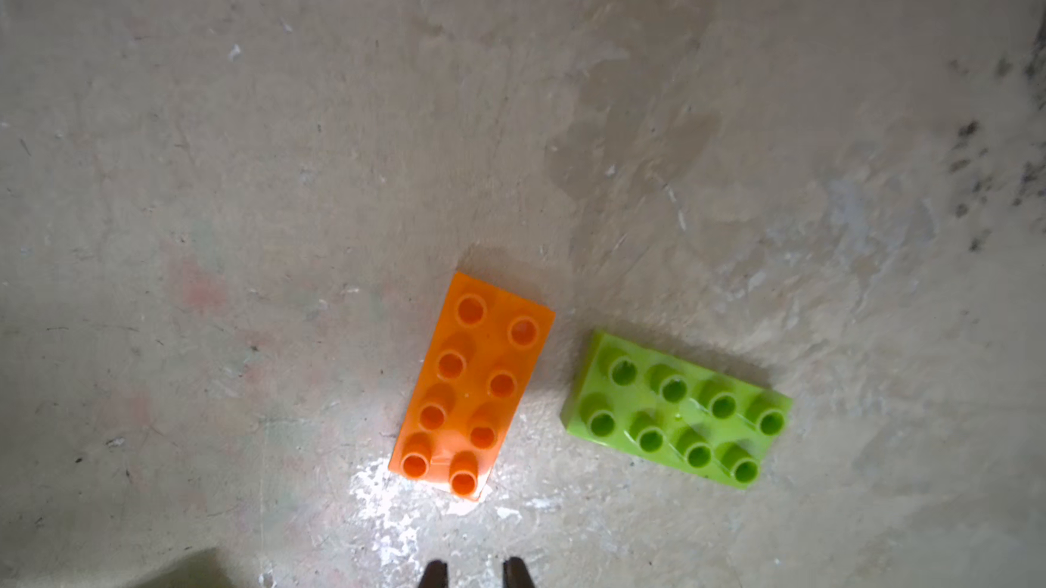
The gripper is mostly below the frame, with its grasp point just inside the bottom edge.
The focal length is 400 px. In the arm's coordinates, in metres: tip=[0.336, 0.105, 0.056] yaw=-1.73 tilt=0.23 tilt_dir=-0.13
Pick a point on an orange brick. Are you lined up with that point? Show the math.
Orange brick: at (471, 383)
Going straight down, the gripper lands at: (474, 500)
Gap right in the image ≈ -0.001 m
Gap up in the image ≈ 0.034 m
Image right, in the arm's axes = (cos(yaw), sin(yaw)) = (cos(-1.73), sin(-1.73)) = (-0.159, -0.987)
Image up, in the arm's axes = (-sin(yaw), cos(yaw)) = (0.987, -0.159)
Move = gap right · image right + gap up · image up = -0.001 · (-0.159, -0.987) + 0.034 · (0.987, -0.159) = (0.034, -0.004) m
Target = tip + move = (0.336, 0.105) + (0.034, -0.004) = (0.370, 0.101) m
Length of the move = √(0.034² + (-0.004)²) = 0.034 m
Lined up (within 0.02 m)? 0.034 ≥ 0.02, so no
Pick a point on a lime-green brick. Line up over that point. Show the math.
Lime-green brick: at (675, 409)
Going straight down, the gripper lands at: (474, 500)
Gap right in the image ≈ 0.062 m
Gap up in the image ≈ 0.026 m
Image right, in the arm's axes = (cos(yaw), sin(yaw)) = (cos(-1.73), sin(-1.73)) = (-0.159, -0.987)
Image up, in the arm's axes = (-sin(yaw), cos(yaw)) = (0.987, -0.159)
Move = gap right · image right + gap up · image up = 0.062 · (-0.159, -0.987) + 0.026 · (0.987, -0.159) = (0.016, -0.065) m
Target = tip + move = (0.336, 0.105) + (0.016, -0.065) = (0.352, 0.040) m
Length of the move = √(0.016² + (-0.065)²) = 0.067 m
Lined up before moving (within 0.02 m)? 0.067 ≥ 0.02, so no
